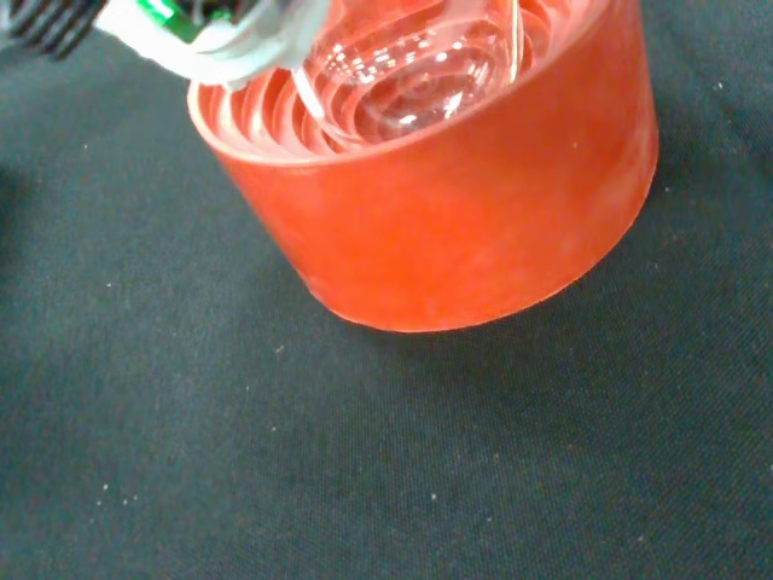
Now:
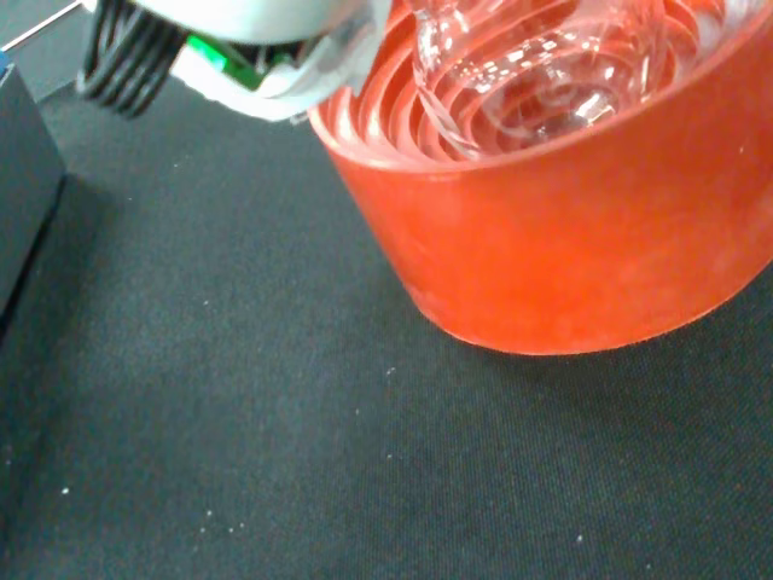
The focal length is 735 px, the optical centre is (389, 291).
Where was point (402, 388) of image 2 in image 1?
[290, 365]
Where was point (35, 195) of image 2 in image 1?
out of view
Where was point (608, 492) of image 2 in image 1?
[461, 455]
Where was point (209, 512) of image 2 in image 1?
[105, 486]
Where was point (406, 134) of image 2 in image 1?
[289, 127]
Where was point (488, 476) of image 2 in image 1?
[360, 444]
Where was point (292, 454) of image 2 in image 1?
[185, 430]
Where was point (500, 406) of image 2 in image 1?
[375, 380]
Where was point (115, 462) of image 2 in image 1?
[18, 441]
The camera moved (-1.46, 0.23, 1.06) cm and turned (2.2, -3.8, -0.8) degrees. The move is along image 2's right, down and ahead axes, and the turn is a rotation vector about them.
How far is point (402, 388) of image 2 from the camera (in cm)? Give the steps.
Match in image 1: (290, 365)
Lens distortion: small
Corrected for the turn = (290, 365) rotated by (-2.2, 3.8, 0.8) degrees = (338, 392)
Shift in x = 338 - 402 = -64 px
Pixels from centre = 338 - 389 = -51 px
Depth = (focal length × move right - pixels from centre × move ahead) / shift = (735 × (-1.46) - (-51) × 1.06) / (-64) = (-1073.1 - (-54.06)) / (-64) = -1019.04 / (-64) = 15.9 cm
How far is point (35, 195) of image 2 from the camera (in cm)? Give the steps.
Match in image 1: out of view, so can't triangulate
Depth by eye ≈ 28.1 cm
